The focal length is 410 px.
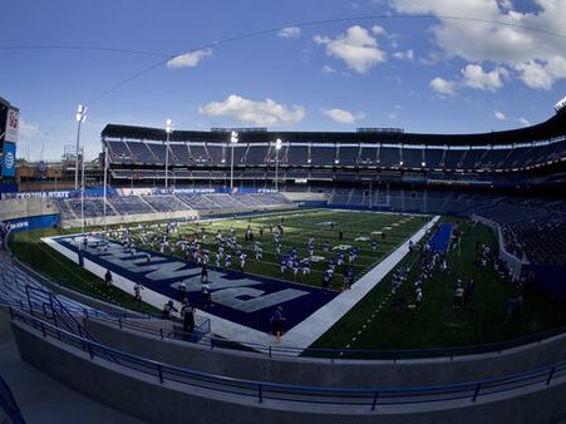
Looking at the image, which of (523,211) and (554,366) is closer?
(554,366)

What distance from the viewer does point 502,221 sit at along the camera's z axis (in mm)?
48382

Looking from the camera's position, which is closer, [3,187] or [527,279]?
[527,279]

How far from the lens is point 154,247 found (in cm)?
3121

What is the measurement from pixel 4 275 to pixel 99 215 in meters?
31.6

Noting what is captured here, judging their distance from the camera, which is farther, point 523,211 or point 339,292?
point 523,211

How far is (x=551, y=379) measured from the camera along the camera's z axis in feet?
26.1

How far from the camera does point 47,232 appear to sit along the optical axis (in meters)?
37.4

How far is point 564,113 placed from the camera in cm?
5191

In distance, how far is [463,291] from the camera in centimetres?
1990

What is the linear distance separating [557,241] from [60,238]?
123 ft

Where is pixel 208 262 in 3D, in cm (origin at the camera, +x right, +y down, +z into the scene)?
(-493, 338, 2680)

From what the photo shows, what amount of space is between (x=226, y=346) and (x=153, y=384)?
7.64m

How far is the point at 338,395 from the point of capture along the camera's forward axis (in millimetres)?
8198

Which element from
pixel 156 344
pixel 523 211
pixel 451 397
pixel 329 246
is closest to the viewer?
pixel 451 397

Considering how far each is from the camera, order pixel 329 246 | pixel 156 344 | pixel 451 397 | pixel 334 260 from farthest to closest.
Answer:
1. pixel 329 246
2. pixel 334 260
3. pixel 156 344
4. pixel 451 397

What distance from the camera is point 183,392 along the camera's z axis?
661 cm

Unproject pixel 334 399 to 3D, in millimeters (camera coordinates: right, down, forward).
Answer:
(1073, 3935, 8564)

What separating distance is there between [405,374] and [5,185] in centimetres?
4379

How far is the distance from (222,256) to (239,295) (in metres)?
8.49

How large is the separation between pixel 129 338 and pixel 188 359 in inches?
69.2

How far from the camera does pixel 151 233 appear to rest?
3798 centimetres

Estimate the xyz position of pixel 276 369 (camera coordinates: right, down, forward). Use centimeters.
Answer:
(-16, 380, 979)
